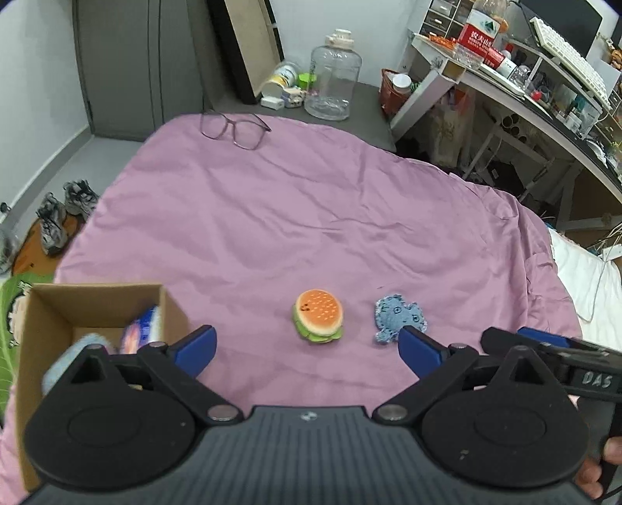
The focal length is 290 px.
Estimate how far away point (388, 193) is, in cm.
46.0
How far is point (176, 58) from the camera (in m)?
0.845
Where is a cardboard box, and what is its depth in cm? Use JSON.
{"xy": [61, 312], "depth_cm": 22.1}
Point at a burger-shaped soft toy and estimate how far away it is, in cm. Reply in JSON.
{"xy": [318, 312], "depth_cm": 29.7}
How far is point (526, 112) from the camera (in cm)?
42.2
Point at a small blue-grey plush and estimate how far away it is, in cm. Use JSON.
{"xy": [393, 314], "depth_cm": 31.7}
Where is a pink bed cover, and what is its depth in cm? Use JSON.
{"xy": [238, 230], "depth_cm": 37.3}
